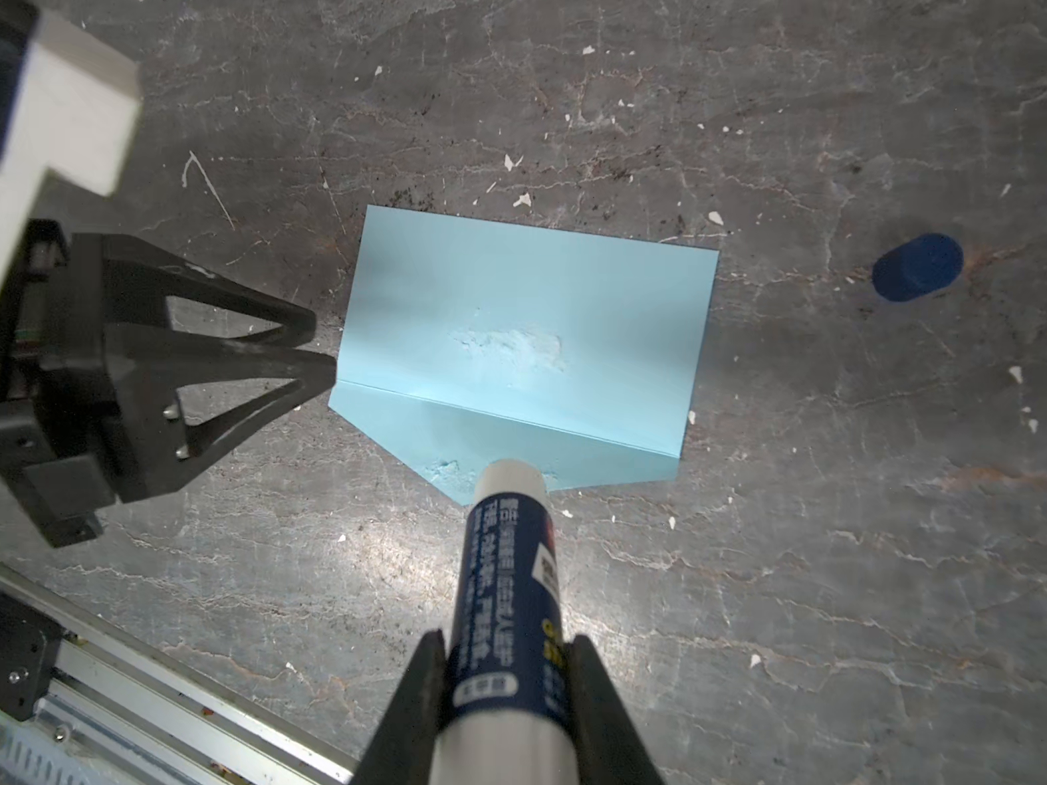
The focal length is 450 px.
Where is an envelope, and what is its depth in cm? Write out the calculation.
Pixel: (522, 341)
Opposite edges: (341, 344), (691, 390)
Span in pixels = sqrt((691 - 341)^2 + (390 - 344)^2) = 353 px
Actual span: about 22.0 cm
Distance = focal length * actual span / span in pixels = 450 * 22.0 / 353 = 28.0 cm
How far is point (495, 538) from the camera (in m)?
0.109
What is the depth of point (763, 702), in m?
0.240
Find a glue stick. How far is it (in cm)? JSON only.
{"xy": [505, 743], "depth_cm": 6.4}
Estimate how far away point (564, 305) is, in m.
0.265
